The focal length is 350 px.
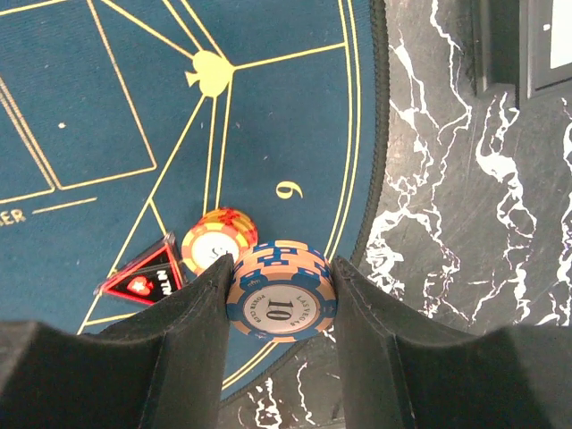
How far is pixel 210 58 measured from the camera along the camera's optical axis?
177 mm

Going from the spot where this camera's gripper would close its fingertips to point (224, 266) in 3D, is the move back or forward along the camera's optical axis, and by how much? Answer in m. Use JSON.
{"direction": "back", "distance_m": 0.021}

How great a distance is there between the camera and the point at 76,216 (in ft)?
0.703

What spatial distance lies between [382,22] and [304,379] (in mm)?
275

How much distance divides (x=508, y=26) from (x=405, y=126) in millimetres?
67

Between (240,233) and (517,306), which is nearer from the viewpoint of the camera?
(240,233)

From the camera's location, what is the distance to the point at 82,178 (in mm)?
203

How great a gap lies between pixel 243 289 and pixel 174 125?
112mm

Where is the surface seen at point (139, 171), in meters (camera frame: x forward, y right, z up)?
(0.203, -0.085, 0.027)

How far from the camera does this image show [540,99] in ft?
0.654

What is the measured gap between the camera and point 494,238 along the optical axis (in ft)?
0.811

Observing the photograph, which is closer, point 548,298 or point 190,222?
point 190,222

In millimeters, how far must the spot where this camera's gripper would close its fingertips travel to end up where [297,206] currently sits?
76

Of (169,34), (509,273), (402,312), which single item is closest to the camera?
(402,312)

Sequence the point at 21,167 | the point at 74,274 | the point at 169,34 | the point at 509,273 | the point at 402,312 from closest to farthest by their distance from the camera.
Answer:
the point at 402,312 → the point at 169,34 → the point at 21,167 → the point at 74,274 → the point at 509,273

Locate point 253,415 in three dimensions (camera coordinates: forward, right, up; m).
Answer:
(0.324, -0.031, -0.184)

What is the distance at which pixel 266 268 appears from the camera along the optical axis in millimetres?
125

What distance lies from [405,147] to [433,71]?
0.044 m

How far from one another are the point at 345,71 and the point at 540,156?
0.141m

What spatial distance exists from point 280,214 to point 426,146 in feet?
0.324

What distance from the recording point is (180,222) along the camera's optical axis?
22.1cm

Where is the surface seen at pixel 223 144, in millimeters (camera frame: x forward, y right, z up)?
(198, -35, 42)

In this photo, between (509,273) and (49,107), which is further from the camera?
(509,273)

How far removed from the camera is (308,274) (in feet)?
0.407

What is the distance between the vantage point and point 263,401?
1.037ft

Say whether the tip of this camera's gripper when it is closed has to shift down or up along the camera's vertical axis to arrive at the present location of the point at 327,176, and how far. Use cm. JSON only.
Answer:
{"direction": "up", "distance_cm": 4.5}

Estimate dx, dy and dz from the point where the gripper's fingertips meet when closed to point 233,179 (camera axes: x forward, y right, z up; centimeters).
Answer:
(5.9, -3.0, 4.3)
